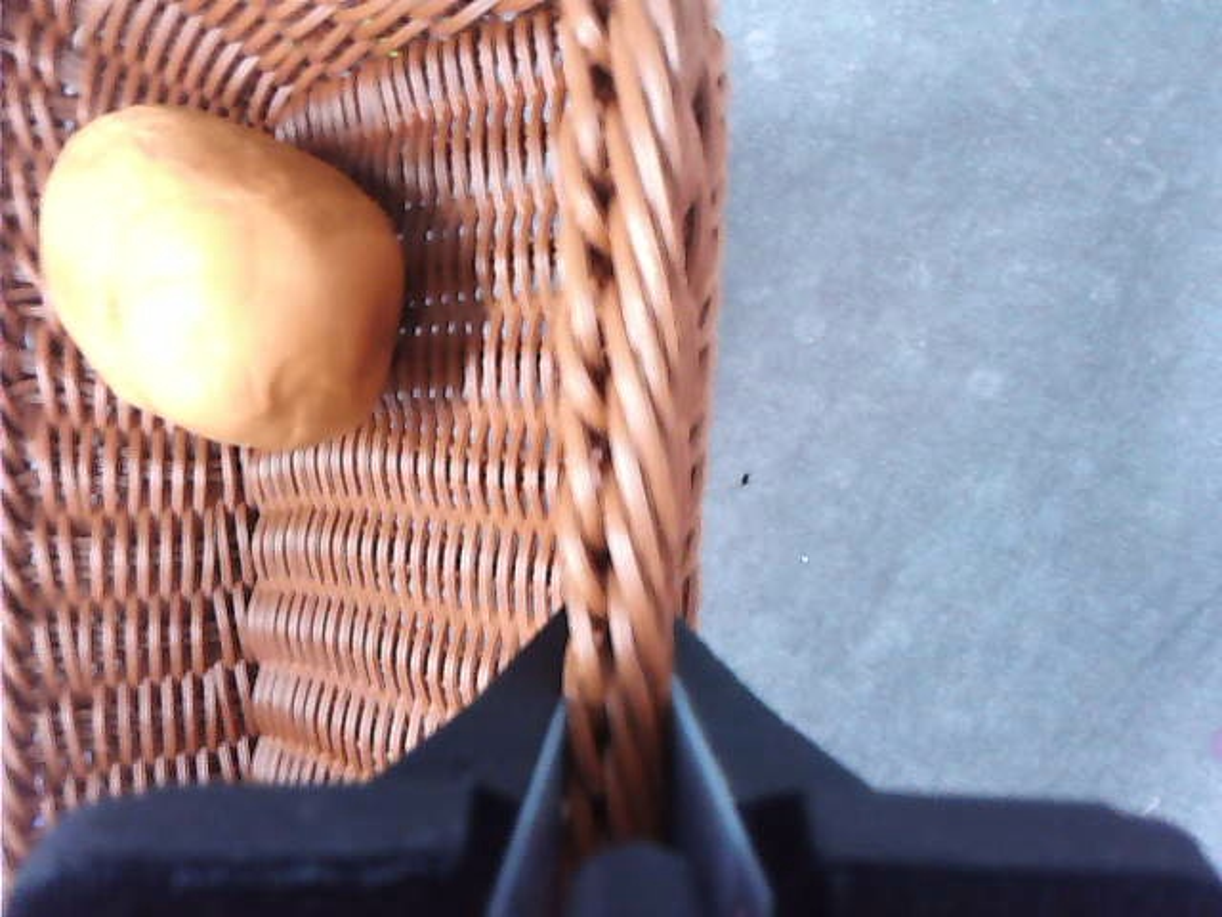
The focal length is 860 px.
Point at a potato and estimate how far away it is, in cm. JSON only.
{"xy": [220, 277], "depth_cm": 14.4}
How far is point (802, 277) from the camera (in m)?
0.314
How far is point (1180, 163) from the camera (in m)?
0.282
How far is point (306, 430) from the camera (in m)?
0.163
